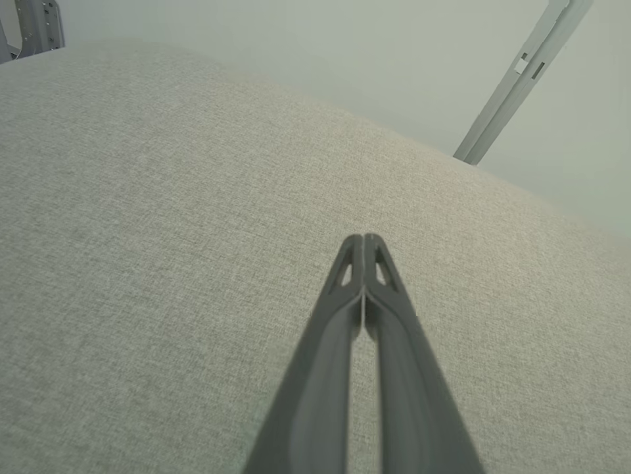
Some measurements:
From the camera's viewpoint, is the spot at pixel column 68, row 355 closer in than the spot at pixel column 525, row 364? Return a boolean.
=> True
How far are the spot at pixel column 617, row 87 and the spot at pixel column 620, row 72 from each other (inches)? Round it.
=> About 1 inch apart.
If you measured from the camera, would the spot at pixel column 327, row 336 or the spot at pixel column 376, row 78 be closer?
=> The spot at pixel column 327, row 336, by the look of it.
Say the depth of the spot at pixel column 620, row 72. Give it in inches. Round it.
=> 22 inches, roughly.
